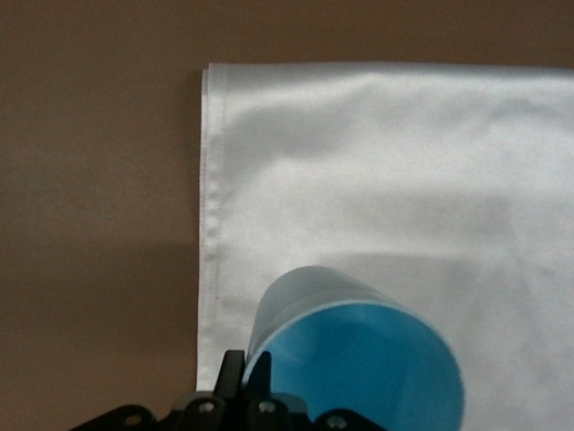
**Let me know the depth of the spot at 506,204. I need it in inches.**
11.7

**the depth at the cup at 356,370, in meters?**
0.207

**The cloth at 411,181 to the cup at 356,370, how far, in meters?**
0.139

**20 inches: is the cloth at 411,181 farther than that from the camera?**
no

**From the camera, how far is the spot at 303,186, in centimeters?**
28.3

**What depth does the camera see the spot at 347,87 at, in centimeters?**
27.6

